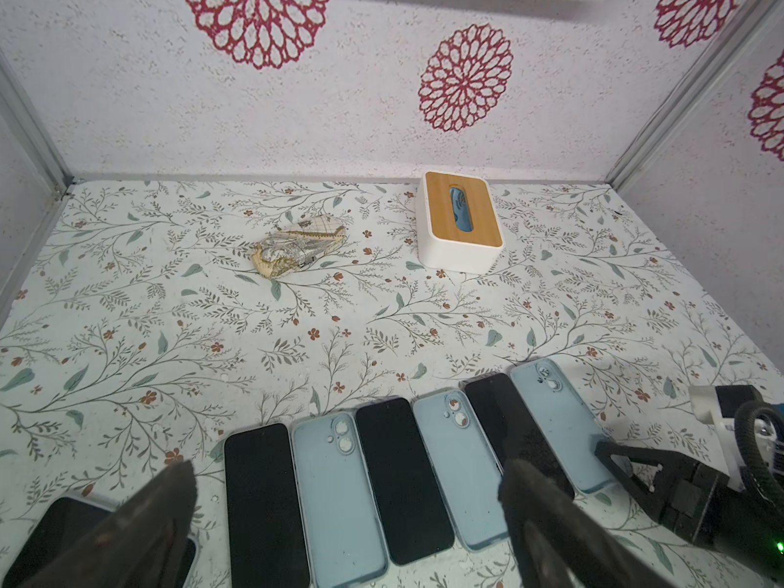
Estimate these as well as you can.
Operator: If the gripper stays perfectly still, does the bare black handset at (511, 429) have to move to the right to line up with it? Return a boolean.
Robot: False
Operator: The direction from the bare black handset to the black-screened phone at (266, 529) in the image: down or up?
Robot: Down
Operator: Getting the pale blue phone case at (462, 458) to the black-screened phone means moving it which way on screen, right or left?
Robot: Left
